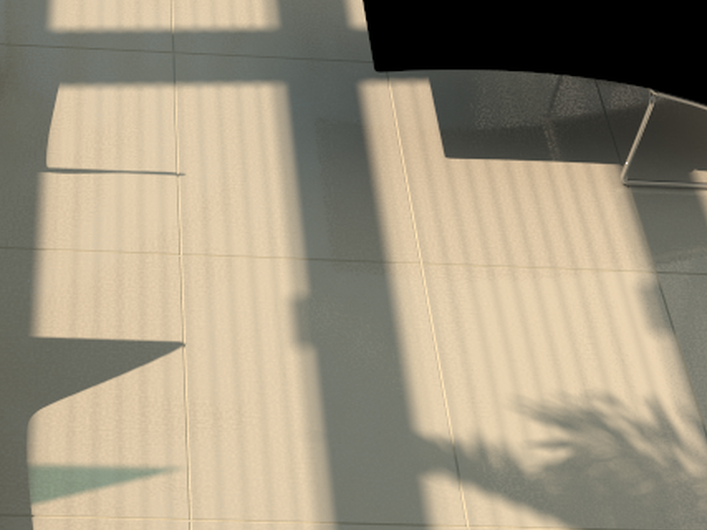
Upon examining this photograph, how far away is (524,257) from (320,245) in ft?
2.32

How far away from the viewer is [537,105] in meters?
5.87

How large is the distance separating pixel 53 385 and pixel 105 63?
1.67m

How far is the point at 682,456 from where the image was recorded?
461cm

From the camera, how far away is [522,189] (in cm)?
548

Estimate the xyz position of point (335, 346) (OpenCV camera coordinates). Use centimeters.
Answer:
(-6, 26, 473)

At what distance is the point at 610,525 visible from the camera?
4354 millimetres

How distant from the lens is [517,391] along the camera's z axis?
4712 mm

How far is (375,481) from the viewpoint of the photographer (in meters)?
4.34

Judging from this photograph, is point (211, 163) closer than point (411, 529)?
No

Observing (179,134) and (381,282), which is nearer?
(381,282)

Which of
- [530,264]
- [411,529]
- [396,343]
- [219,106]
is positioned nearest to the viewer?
[411,529]

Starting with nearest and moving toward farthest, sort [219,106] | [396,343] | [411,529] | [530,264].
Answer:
[411,529]
[396,343]
[530,264]
[219,106]

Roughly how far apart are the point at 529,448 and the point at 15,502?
1.59 metres

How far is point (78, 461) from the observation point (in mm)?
4210

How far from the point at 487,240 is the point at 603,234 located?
43cm

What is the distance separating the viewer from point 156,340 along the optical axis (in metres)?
4.63

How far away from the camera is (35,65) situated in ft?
18.4

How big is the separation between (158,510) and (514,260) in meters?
1.68

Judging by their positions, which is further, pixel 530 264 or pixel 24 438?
pixel 530 264

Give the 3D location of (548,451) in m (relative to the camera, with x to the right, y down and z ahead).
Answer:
(0.60, 0.57, 4.54)

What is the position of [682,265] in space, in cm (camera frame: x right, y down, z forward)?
(113, 2, 529)

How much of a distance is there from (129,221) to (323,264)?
26.7 inches
